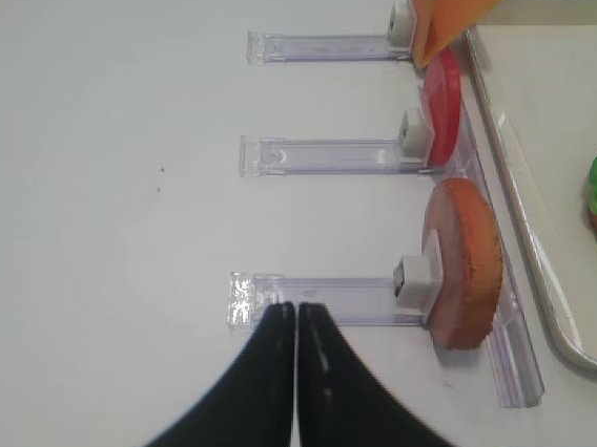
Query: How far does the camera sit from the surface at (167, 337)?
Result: 31.8 cm
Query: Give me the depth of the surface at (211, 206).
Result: 36.9 cm
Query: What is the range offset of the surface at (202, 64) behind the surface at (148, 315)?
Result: 12.5 cm
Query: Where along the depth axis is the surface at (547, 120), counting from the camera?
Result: 39.6 cm
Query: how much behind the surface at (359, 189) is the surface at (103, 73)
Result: 7.7 cm
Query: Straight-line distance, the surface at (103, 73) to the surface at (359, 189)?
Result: 25.3 cm
